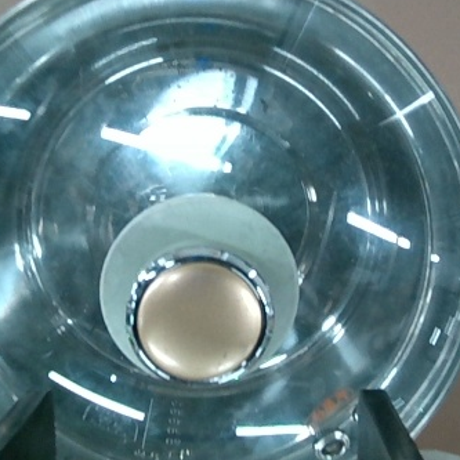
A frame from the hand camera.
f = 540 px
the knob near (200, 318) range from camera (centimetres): 16.6
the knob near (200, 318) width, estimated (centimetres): 3.9
